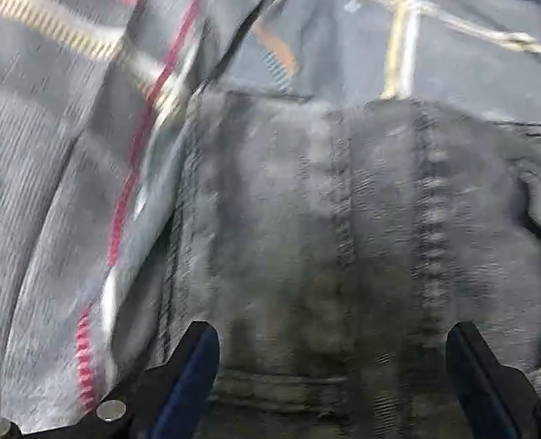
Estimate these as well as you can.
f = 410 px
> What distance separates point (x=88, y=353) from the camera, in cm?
14.0 cm
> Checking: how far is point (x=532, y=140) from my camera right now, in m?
0.240 m
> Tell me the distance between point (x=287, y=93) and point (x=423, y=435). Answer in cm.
20.1 cm
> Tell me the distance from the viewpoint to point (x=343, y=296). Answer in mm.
161 mm
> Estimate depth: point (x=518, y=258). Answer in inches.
6.4 in
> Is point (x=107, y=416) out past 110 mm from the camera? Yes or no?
No
